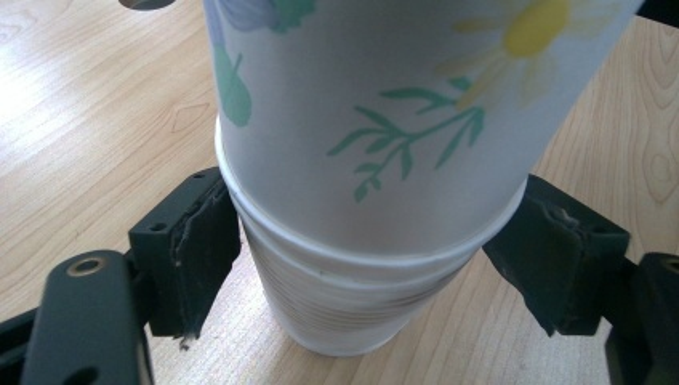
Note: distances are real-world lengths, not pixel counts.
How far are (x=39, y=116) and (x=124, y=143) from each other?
0.201ft

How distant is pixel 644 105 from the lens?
0.874 feet

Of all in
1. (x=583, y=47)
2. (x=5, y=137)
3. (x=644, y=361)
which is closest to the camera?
(x=583, y=47)

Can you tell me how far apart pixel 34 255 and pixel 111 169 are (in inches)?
2.23

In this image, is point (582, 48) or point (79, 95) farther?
point (79, 95)

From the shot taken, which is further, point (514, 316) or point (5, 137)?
point (5, 137)

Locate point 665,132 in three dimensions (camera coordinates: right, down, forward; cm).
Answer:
(23.7, -4.4, 25.1)

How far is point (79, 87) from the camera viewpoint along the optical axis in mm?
233

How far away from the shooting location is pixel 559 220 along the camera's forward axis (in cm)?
7.3

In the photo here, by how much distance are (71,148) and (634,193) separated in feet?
1.14

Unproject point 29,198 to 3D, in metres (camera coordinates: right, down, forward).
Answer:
(-0.167, 0.003, 0.186)

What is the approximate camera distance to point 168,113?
0.741 ft

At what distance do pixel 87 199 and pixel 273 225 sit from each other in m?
0.17

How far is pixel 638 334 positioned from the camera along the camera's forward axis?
6.4 cm

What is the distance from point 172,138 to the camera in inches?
8.45

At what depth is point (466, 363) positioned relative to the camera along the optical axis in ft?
0.52

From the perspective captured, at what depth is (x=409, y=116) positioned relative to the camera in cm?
4.4
